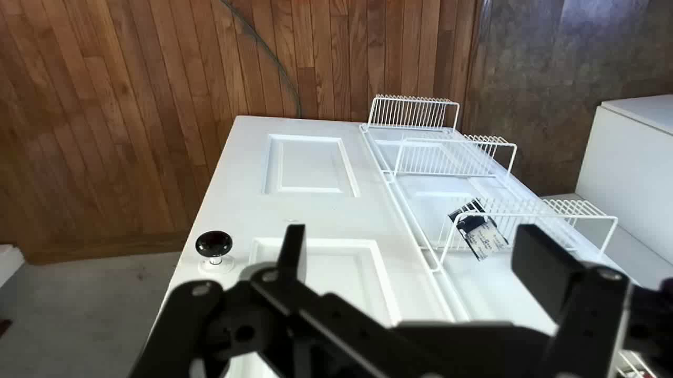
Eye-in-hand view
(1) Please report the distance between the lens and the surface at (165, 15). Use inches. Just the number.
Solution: 45.6
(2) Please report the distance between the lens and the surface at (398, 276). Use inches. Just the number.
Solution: 26.0
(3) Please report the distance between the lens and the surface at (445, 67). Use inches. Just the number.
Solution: 52.3
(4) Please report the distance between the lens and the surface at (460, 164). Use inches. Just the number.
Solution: 43.8
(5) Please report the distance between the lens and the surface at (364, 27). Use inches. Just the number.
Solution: 48.4
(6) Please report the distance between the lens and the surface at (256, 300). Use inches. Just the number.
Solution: 4.3
